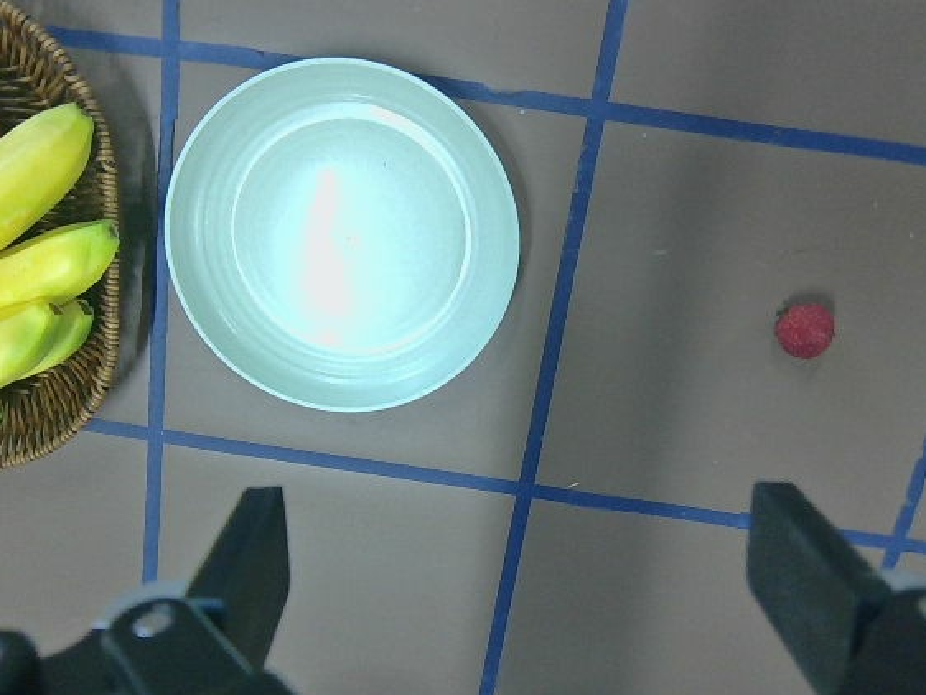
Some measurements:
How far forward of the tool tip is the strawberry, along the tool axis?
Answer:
Depth-wise, along the approach, the strawberry lies in front of the fingers by 273 millimetres.
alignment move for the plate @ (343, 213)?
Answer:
To line the gripper up with the plate, it should move 85 millimetres to the left and 36 millimetres up.
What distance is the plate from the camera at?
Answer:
The distance between the lens and the plate is 440 millimetres.
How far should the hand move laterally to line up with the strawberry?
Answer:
Lining my fingers up with the strawberry takes a sideways move of 173 millimetres to the right.
